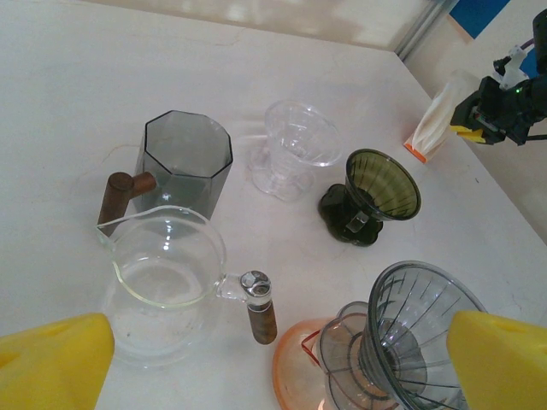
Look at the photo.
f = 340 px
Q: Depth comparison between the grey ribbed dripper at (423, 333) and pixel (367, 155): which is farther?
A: Pixel (367, 155), it's more distant.
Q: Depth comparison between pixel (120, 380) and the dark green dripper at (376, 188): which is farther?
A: The dark green dripper at (376, 188), it's more distant.
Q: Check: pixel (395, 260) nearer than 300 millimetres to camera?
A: no
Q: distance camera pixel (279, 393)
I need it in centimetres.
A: 30.1 centimetres, roughly.
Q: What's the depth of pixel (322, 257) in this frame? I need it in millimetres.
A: I'd say 411 millimetres.
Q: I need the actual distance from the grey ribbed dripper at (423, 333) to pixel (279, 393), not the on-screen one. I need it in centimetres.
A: I'd say 14.1 centimetres.
